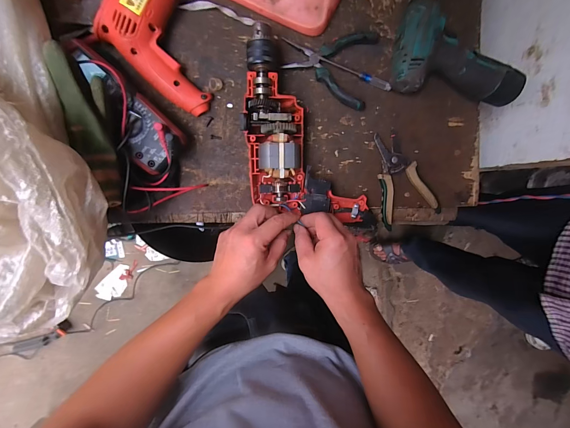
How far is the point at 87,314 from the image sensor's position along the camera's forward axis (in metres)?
1.252

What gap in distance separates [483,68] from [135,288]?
54.91 inches

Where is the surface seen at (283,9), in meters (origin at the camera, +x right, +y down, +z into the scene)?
(-0.002, -0.301, 0.414)

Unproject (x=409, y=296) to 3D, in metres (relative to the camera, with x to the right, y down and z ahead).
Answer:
(0.603, 0.400, 1.356)

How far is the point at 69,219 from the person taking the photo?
304 mm

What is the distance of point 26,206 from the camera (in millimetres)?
281

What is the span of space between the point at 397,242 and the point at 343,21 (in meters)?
1.000

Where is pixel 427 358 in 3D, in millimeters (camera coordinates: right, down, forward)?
(704, 713, 1389)

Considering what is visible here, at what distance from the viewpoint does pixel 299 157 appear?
0.419 metres

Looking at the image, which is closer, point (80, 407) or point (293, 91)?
point (80, 407)

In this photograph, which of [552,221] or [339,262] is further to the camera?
[552,221]

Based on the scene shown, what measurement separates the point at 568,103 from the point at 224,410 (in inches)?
23.49

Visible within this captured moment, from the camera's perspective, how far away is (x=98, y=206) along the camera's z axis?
1.068ft

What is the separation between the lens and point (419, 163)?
0.468 metres

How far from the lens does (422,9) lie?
40.6cm

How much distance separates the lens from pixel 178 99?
418 millimetres

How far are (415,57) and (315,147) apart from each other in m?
0.189

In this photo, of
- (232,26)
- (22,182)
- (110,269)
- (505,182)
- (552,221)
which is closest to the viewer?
(22,182)

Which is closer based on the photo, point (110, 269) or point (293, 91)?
point (293, 91)

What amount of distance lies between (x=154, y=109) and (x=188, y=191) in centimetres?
12.4

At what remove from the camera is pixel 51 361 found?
1258 millimetres

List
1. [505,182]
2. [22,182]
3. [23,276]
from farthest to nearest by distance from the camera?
[505,182] → [23,276] → [22,182]

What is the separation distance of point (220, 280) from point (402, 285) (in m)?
1.200
